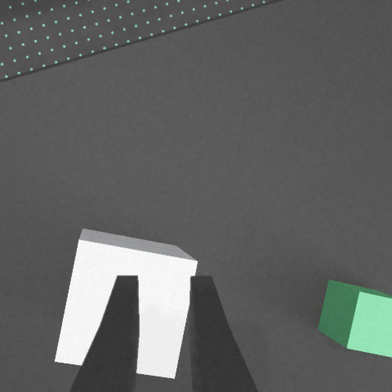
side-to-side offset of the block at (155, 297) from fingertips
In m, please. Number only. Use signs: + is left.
+0.003
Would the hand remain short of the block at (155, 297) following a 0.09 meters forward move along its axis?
nope
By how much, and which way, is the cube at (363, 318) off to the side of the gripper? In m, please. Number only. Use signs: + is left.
-0.091
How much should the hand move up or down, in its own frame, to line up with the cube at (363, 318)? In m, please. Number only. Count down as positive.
+0.066
